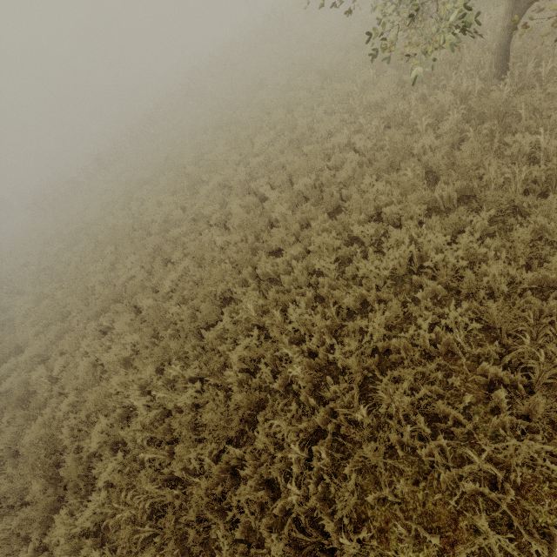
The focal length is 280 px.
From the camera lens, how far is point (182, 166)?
13.7 m

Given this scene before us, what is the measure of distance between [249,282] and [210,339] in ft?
5.29

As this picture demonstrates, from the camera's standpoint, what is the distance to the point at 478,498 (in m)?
2.92

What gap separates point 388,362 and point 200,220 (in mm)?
7794

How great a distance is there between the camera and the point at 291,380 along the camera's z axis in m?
4.73

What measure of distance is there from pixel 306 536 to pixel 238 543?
46.9 inches

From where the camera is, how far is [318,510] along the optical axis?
3.26 metres

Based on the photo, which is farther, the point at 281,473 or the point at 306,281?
the point at 306,281

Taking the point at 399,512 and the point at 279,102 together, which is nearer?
the point at 399,512

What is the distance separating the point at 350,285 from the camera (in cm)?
533

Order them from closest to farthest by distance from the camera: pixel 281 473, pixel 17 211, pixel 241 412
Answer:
pixel 281 473
pixel 241 412
pixel 17 211

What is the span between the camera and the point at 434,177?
235 inches

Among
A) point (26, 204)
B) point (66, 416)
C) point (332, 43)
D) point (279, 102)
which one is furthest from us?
point (26, 204)

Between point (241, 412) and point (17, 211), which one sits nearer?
point (241, 412)

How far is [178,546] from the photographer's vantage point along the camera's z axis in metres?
3.74

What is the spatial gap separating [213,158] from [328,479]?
12519mm

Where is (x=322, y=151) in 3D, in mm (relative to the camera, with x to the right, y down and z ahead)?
(1312, -3780, 8312)

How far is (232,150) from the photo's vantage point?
12062 mm

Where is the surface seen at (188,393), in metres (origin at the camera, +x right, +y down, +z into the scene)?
(-1.60, 2.05, 4.95)

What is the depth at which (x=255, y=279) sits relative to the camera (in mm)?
6645

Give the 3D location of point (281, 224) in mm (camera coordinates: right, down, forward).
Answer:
(77, -1351, 7031)

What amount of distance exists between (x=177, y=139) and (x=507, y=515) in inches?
825

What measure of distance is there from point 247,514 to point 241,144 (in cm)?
1181
